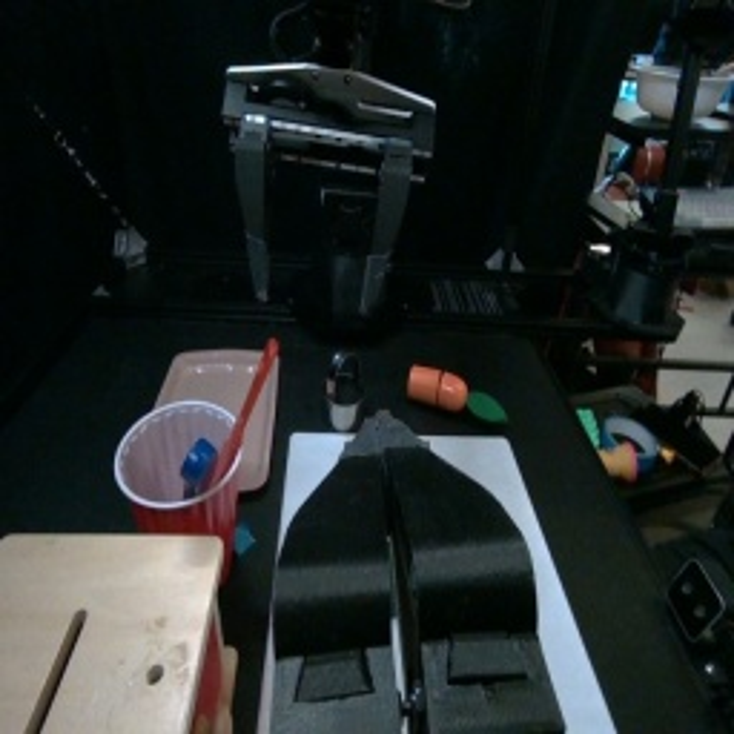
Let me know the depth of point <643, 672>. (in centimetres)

34.2

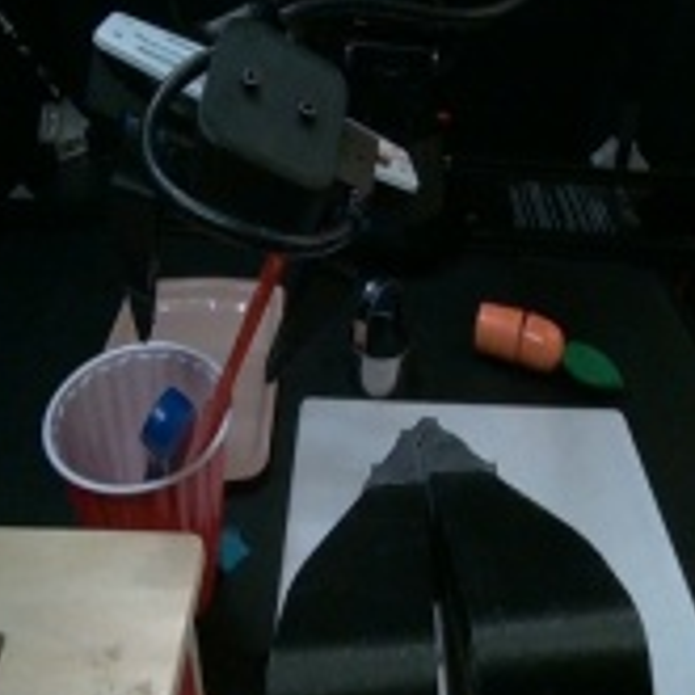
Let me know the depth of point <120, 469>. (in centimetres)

38.0

